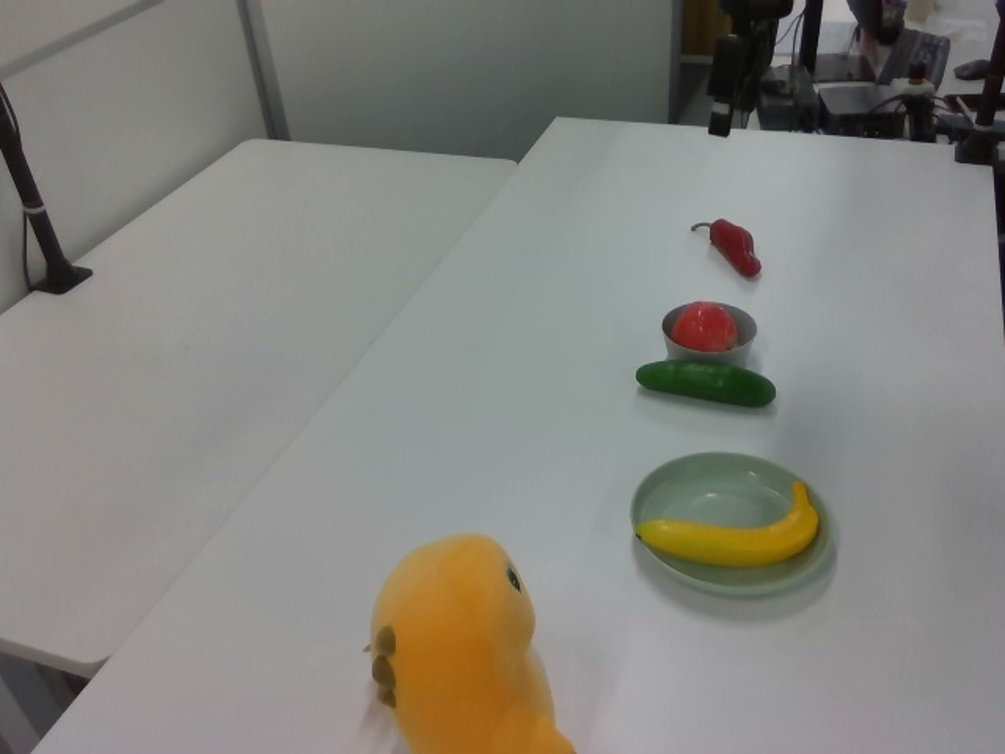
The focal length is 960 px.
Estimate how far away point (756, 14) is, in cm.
92.9
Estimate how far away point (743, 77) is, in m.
0.96
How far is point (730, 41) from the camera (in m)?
0.92
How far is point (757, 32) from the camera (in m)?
0.96
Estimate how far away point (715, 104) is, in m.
0.97
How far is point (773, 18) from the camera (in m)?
0.93
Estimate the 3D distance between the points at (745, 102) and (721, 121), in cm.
9.9
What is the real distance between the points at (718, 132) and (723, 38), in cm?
9.9
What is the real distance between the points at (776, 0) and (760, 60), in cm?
9.2
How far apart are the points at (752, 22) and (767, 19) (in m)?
0.01
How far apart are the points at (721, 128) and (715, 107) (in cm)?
2.2
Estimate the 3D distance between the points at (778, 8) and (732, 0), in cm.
4.4
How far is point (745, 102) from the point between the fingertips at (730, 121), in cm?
4.4
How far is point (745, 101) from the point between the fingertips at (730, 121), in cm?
4.5
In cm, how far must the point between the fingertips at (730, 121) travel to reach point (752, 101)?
4.6
